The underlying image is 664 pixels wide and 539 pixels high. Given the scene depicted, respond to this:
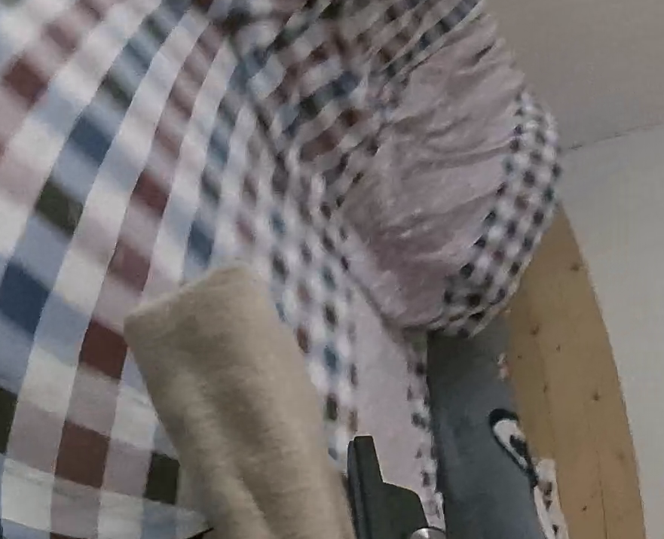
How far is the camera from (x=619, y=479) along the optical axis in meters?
0.806

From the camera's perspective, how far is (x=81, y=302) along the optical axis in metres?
0.185

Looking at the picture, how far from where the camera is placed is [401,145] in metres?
0.664

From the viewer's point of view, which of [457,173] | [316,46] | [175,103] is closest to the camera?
[175,103]

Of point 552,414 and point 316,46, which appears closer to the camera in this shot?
point 316,46

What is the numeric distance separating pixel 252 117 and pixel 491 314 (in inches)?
21.14

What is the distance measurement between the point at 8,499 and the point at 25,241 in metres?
0.104

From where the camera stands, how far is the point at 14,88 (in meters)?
0.172

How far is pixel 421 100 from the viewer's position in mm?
679

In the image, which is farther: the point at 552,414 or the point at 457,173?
the point at 552,414

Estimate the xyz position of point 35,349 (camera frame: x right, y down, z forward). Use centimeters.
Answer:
(-11.8, 2.8, 15.6)

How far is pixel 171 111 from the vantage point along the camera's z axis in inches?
11.55

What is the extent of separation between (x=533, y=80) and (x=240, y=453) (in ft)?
4.541

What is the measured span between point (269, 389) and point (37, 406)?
5.37 inches

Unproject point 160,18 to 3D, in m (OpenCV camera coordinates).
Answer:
(-0.131, -0.203, 0.311)

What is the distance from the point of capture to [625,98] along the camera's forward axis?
1.185 m

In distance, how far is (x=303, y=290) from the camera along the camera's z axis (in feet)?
1.387

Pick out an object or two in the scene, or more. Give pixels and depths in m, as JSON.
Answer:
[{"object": "beige garment", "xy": [238, 412], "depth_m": 0.067}]
